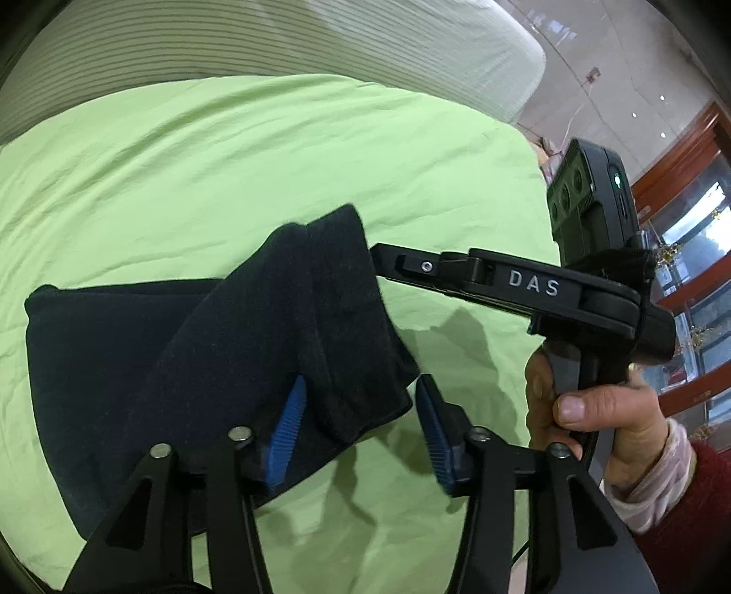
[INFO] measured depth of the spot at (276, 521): 15 cm
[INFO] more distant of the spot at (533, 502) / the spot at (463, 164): The spot at (463, 164)
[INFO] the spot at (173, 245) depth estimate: 20 cm
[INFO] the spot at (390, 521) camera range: 18 cm
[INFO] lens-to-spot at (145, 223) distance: 19 cm
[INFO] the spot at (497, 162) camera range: 47 cm
